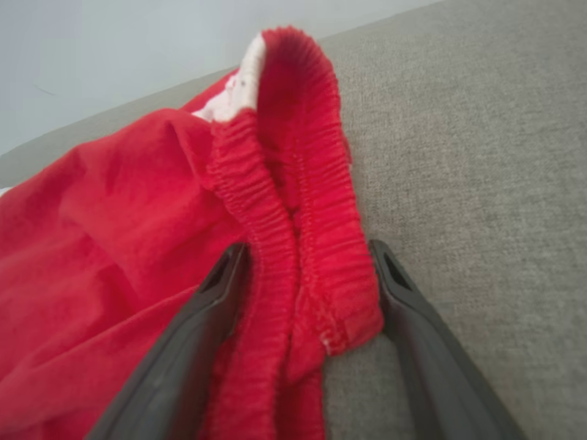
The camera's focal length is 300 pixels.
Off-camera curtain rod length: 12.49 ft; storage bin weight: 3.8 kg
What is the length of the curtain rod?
12.49 ft

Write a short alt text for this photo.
A gripper's dark fingers reach around a bunched-up piece of red and white fabric on a grey surface.

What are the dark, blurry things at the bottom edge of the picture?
The gripper's fingers

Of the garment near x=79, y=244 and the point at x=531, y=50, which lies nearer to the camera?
The point at x=531, y=50.

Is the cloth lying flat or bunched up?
It is bunched up, with folds and creases.

